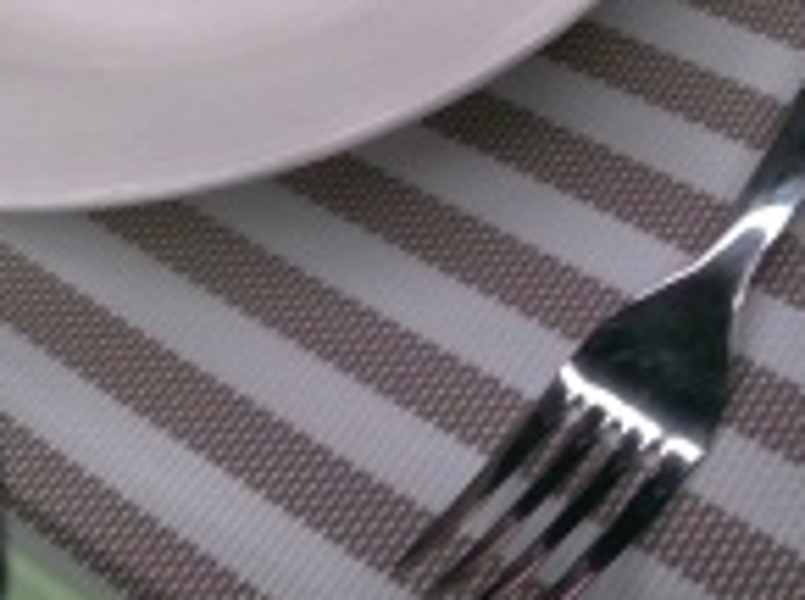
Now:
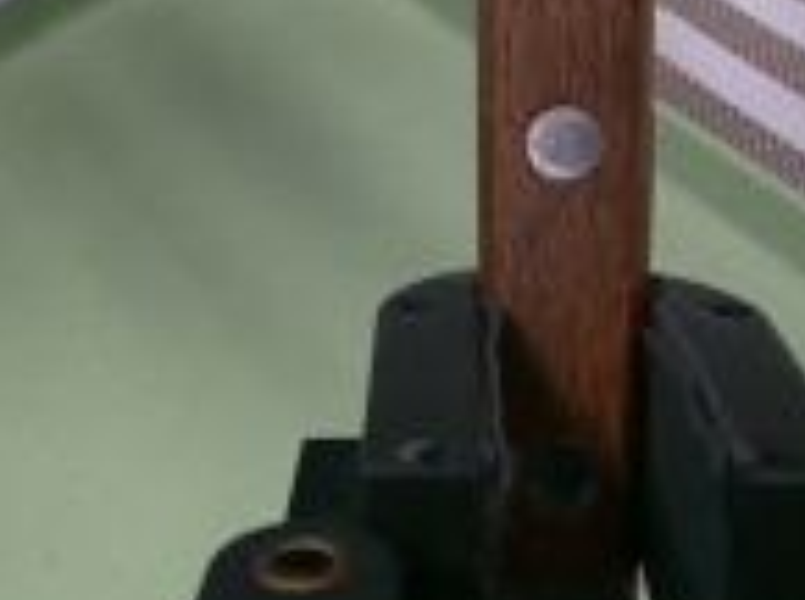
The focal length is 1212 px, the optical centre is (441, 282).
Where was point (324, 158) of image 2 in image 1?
out of view
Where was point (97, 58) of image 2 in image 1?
out of view
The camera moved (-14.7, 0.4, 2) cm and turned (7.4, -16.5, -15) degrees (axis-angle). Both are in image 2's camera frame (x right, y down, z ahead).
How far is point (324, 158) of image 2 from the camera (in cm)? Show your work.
Match in image 1: out of view, so can't triangulate
Depth ≈ 26.7 cm
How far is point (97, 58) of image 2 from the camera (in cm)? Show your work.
Match in image 1: out of view, so can't triangulate
Depth ≈ 31.0 cm
